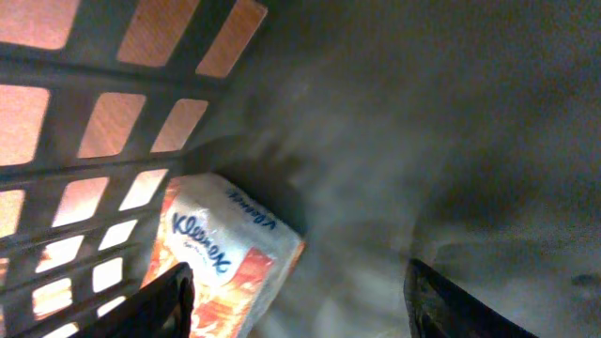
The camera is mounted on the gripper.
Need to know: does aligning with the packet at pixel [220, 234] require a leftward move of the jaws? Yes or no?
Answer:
yes
